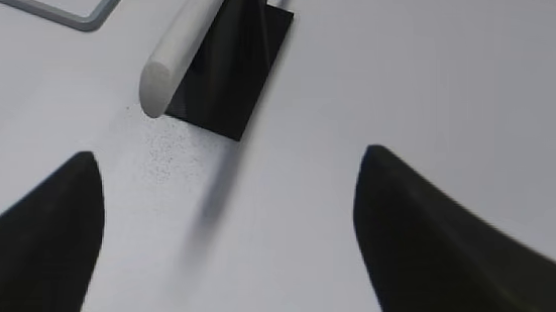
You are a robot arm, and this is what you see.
Question: Tell me how much farther the gripper must advance to line up with the knife stand at (236, 64).
1) 29.3 centimetres
2) 52.4 centimetres
Answer: 1

Question: am I lined up on the knife stand at (236, 64) to within 3.8 centimetres
1) Yes
2) No
Answer: 2

